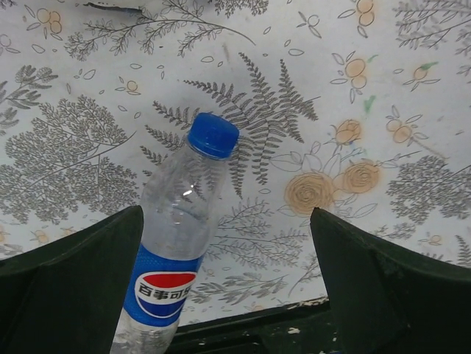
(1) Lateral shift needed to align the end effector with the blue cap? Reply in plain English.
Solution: With respect to the gripper tips, the lateral displacement of the blue cap is 0.008 meters to the left.
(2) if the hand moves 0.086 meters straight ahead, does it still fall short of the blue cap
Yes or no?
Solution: no
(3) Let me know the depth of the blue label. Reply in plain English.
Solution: Along the camera's viewing axis, the blue label is 0.206 meters out.
